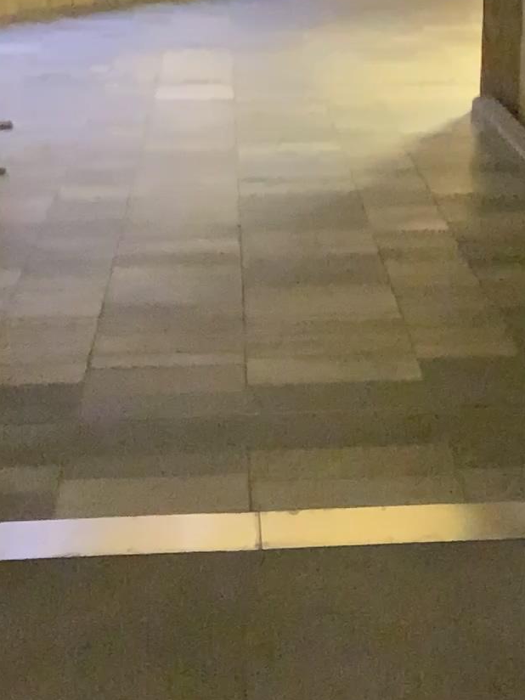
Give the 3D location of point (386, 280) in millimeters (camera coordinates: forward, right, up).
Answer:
(4489, 413, 229)

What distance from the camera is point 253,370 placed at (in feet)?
12.6

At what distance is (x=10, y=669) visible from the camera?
2568 mm

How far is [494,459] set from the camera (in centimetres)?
330

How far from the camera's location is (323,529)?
9.92ft

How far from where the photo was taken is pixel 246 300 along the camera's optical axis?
14.3 ft

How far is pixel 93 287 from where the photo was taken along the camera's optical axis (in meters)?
4.51

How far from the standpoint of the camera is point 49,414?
11.8 ft

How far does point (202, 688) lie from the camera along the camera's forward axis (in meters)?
2.51

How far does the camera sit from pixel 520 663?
8.36 feet
